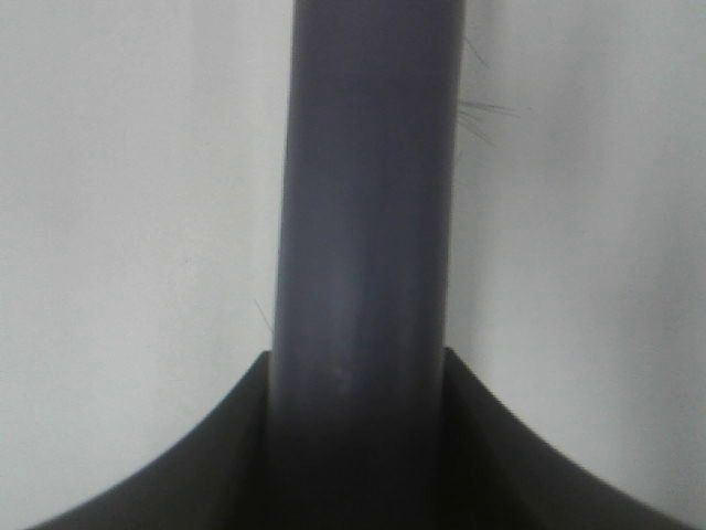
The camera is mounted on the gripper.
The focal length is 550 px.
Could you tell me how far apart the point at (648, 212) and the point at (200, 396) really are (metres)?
My estimate is 0.214 m.
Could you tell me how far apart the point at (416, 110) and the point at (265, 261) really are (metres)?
My estimate is 0.161 m.
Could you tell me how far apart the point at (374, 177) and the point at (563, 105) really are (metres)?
My estimate is 0.182 m.
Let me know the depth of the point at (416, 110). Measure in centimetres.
Somewhere near 9.1 cm.
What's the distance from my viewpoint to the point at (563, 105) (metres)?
Its depth is about 0.241 m.
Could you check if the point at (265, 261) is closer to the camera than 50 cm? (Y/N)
Y.
